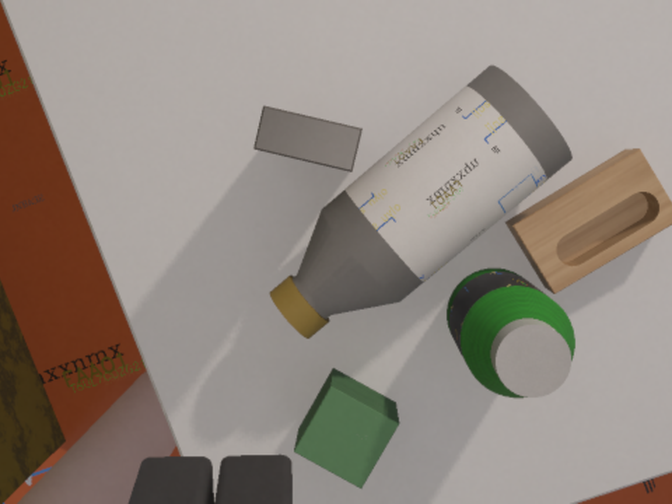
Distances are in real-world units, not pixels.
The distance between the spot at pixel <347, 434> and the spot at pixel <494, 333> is 10.0 cm.
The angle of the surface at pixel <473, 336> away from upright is 29°.
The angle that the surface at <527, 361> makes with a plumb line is 90°.
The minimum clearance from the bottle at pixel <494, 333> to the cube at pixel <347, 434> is 4.4 cm.
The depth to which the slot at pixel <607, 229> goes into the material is 1.7 cm.
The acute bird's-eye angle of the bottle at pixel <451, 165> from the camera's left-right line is 40°.
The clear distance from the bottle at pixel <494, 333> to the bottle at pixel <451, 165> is 1.7 cm.
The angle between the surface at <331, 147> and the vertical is 90°.
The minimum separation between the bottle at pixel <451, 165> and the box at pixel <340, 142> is 0.5 cm.
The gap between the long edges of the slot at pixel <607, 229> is 1.6 cm.
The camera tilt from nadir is 7°.
